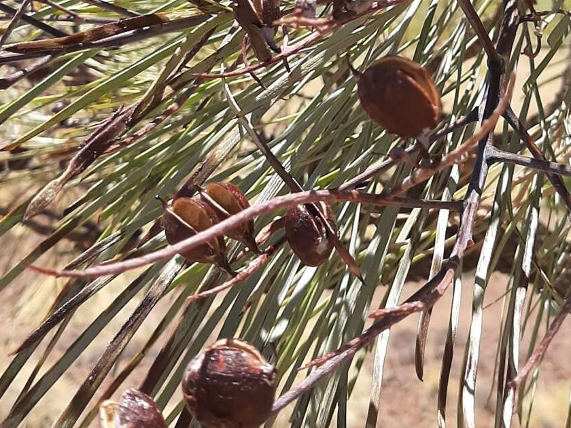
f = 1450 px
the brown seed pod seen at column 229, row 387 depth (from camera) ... 31.3 cm
